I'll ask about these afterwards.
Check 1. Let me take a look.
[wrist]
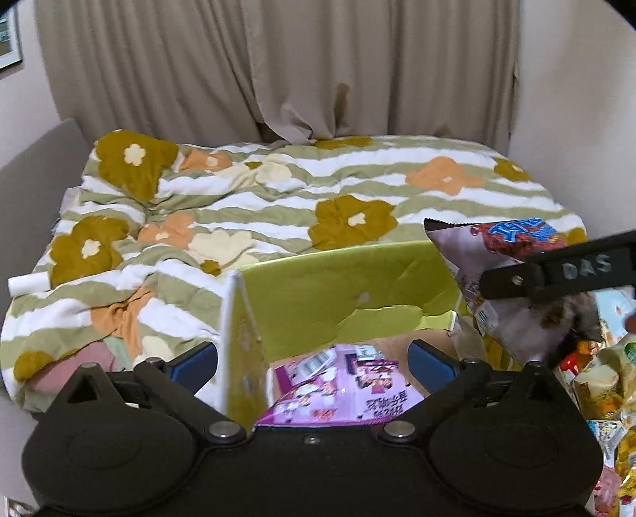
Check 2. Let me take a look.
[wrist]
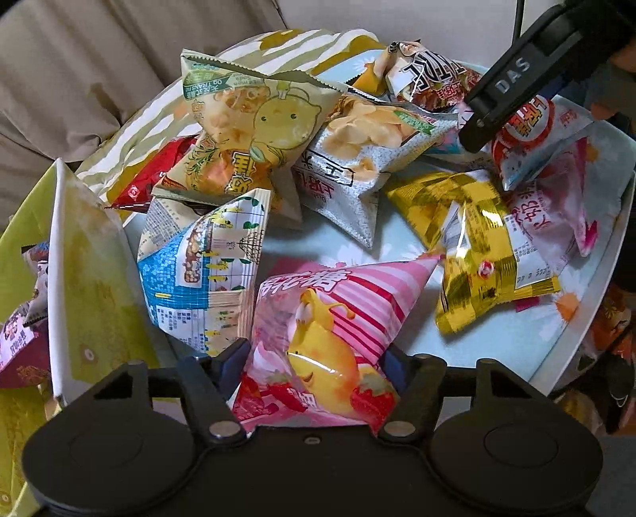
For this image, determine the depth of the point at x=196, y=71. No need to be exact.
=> 6 in.
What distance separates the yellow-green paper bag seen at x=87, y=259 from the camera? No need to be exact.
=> 7 in.
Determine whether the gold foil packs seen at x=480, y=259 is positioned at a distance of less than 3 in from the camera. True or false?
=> False.
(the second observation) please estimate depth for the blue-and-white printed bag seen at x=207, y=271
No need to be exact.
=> 6 in.
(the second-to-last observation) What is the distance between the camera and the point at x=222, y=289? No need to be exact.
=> 24 in.
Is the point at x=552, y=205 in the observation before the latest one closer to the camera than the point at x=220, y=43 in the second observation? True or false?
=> True.
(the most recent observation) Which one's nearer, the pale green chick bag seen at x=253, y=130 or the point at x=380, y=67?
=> The pale green chick bag seen at x=253, y=130.
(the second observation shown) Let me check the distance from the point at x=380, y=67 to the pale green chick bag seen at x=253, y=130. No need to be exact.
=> 6 in.
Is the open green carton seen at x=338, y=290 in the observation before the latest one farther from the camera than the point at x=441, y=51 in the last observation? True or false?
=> False.
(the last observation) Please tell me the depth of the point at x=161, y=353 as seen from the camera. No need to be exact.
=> 8 in.
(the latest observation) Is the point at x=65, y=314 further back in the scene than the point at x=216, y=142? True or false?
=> False.
